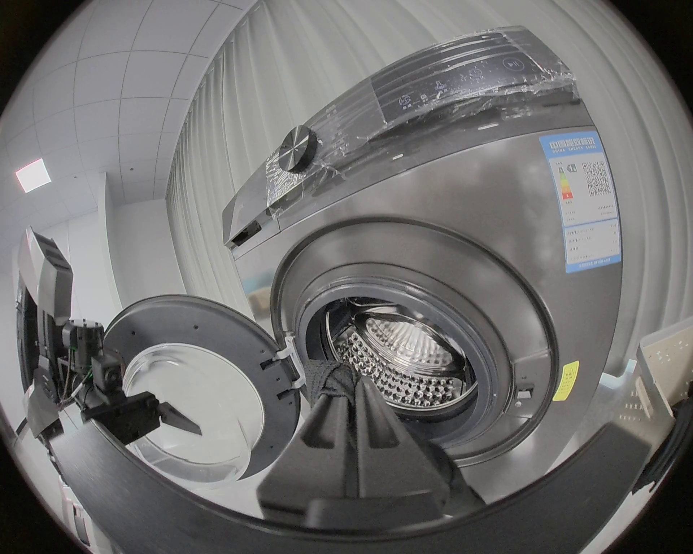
Camera-to-surface at (263, 148) range? I need it in inches. Digits only.
31.4
Depth-wise, the surface at (284, 417) or the surface at (493, 293): which comes first?
surface at (493, 293)
How far back from the lens is the surface at (443, 201)? I need it in inches. Digits only.
5.8
